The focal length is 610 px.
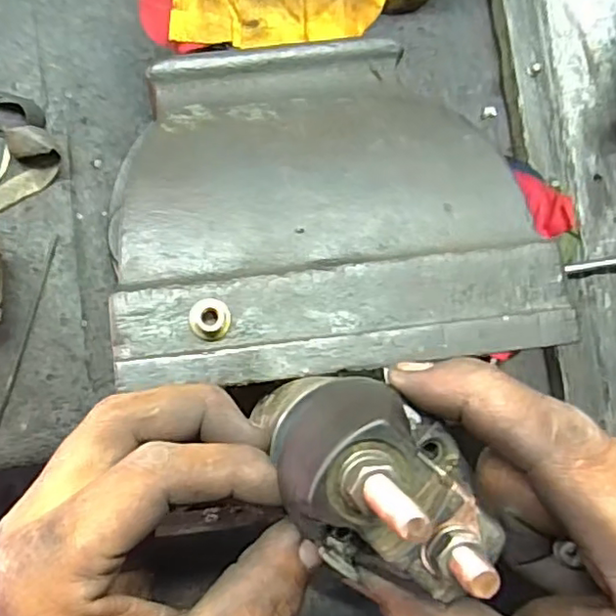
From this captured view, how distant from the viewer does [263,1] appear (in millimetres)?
377

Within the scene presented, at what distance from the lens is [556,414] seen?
0.17 meters

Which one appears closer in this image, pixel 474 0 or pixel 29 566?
pixel 29 566

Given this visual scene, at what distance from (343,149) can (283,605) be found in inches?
8.10

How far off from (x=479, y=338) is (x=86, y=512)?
0.18m

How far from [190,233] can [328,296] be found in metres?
0.07

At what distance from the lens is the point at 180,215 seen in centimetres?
27.3

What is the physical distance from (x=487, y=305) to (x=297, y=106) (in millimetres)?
145

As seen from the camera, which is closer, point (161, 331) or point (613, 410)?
point (161, 331)

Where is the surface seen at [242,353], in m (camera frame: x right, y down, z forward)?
(-0.030, 0.019, 0.253)

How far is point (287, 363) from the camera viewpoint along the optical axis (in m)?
0.26

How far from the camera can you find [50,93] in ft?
1.70

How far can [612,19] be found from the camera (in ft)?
1.91

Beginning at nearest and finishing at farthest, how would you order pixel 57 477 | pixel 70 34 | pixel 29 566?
pixel 29 566, pixel 57 477, pixel 70 34

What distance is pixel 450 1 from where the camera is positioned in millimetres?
597

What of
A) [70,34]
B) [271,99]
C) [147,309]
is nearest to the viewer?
[147,309]

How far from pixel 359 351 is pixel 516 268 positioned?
0.08 meters

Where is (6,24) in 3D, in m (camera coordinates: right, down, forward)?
(-0.275, -0.254, 0.517)

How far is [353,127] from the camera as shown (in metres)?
0.31

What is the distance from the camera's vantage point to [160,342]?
0.822 ft

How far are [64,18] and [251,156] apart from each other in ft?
1.17

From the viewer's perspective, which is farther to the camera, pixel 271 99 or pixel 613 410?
pixel 613 410

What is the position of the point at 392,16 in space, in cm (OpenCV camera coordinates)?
(6.9, -26.5, 58.4)
